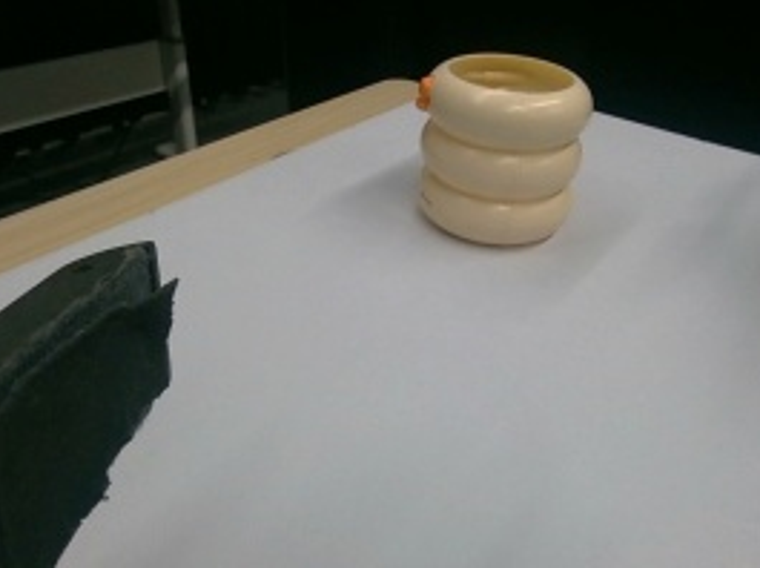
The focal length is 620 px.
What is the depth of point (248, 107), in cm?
221.6
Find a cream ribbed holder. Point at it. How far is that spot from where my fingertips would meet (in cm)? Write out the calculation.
Where the fingertips would meet: at (466, 265), depth ≈ 11.4 cm
Cream ribbed holder: at (509, 101), depth ≈ 34.4 cm
Forward = object depth − fingertip depth = 34.4 − 11.4 = 23.0 cm
Right of the fingertips ≈ 4.3 cm
Down from the fingertips ≈ -7.5 cm
Straight-line distance = √(forward² + right² + down²) = √(23.0² + 4.3² + (-7.5)²) = 24.6 cm
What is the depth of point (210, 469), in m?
0.243
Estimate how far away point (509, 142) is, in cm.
35.2
